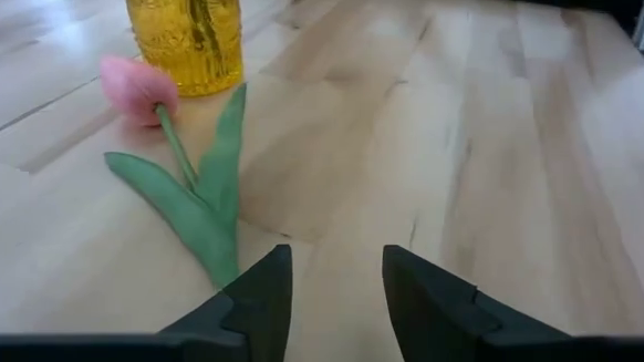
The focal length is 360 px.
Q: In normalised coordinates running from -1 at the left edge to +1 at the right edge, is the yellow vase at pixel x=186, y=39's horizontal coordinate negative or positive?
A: Negative.
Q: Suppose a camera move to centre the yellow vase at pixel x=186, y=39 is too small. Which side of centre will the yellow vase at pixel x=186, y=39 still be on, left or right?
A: Left.
